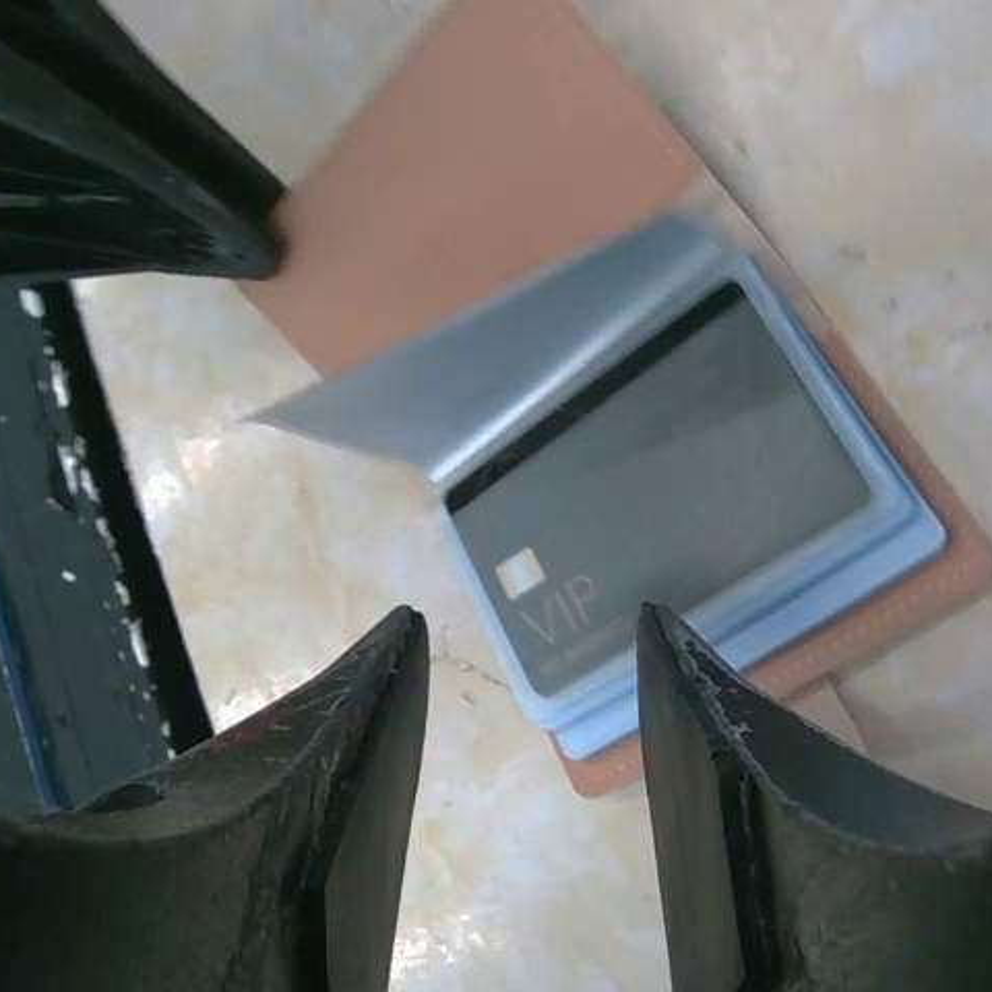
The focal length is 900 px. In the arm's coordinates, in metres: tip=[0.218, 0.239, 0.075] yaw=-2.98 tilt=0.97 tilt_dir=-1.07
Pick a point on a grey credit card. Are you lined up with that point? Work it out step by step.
Grey credit card: pixel (687, 474)
Where the gripper would land if lowered vertically: (651, 598)
Gap right in the picture ~ 0.011 m
Gap up in the picture ~ 0.027 m
Picture right, in the arm's axes = (cos(yaw), sin(yaw)) = (cos(-2.98), sin(-2.98)) = (-0.987, -0.161)
Picture up, in the arm's axes = (-sin(yaw), cos(yaw)) = (0.161, -0.987)
Move = gap right * picture right + gap up * picture up = 0.011 * (-0.987, -0.161) + 0.027 * (0.161, -0.987) = (-0.007, -0.028) m
New position = tip + move = (0.218, 0.239) + (-0.007, -0.028) = (0.211, 0.211) m
Length of the move = sqrt((-0.007)**2 + (-0.028)**2) = 0.029 m
Lined up (within 0.02 m)? 0.029 >= 0.02, so no
